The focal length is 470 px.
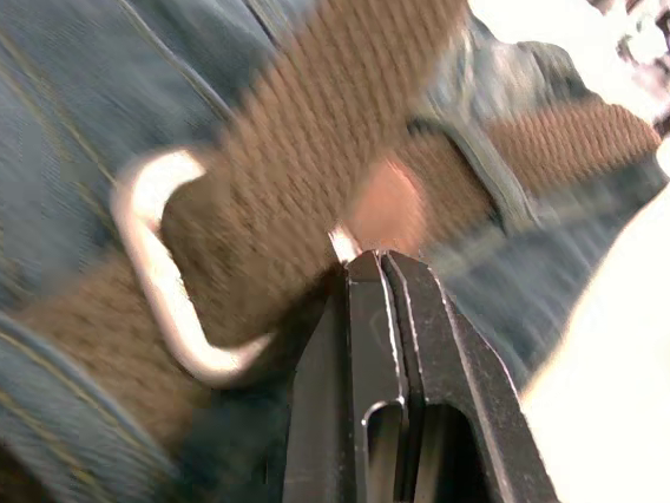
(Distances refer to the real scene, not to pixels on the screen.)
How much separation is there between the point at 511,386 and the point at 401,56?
69 mm

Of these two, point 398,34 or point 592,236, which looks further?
point 592,236

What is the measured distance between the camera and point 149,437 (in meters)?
0.072

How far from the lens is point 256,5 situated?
0.166 meters

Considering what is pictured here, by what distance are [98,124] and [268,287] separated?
64mm

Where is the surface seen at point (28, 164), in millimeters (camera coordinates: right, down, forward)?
(-65, -18, 98)

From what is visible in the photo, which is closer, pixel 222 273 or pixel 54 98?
pixel 222 273

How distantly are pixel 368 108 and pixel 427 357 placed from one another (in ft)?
0.175

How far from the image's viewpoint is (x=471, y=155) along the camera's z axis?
145 mm

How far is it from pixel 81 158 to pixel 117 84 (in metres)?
0.029

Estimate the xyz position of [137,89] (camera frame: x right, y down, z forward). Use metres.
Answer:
(-0.052, -0.043, 0.122)

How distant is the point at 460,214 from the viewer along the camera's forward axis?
138 mm

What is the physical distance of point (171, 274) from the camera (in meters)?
0.080

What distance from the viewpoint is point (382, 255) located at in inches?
3.17

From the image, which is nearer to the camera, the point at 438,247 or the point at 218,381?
the point at 218,381

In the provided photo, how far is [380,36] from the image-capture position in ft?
0.312

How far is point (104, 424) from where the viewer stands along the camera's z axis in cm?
6.8
